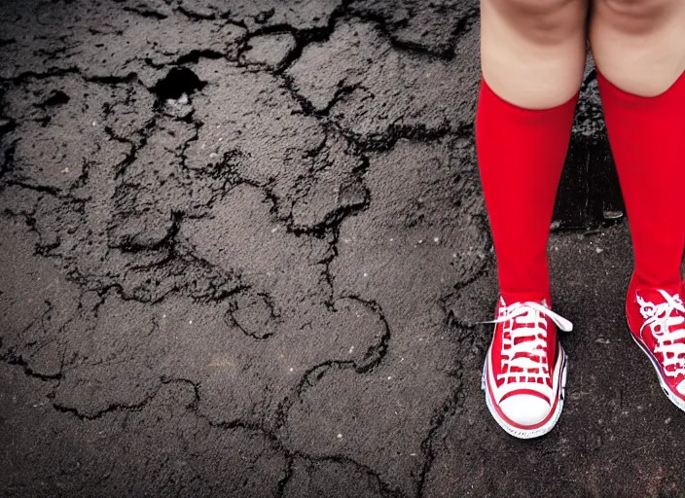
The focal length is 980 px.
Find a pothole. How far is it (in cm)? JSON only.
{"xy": [177, 84], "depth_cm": 162.3}
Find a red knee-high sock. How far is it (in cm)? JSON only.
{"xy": [521, 187], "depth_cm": 110.3}
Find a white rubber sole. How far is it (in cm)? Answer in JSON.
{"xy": [523, 431], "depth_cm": 120.8}
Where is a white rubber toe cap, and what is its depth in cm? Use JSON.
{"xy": [524, 409], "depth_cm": 119.8}
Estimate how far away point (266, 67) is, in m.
1.614
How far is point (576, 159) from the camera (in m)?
1.409
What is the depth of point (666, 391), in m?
1.216
